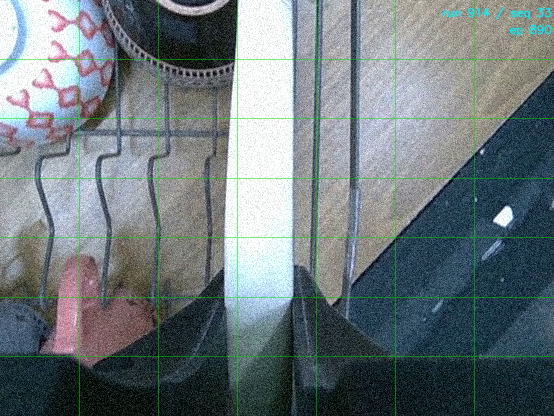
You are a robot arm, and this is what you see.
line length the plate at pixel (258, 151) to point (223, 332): 44 millimeters.
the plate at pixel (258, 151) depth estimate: 115 millimeters.
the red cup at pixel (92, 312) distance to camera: 252 millimeters.
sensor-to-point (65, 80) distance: 254 millimeters.
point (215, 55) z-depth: 259 millimeters.
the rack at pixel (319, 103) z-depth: 333 millimeters.
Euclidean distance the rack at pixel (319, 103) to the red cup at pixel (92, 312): 201 millimeters.
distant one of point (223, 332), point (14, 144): Point (14, 144).
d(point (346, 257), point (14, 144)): 233 millimeters.
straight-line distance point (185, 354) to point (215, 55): 211 millimeters.
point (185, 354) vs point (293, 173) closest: Point (185, 354).
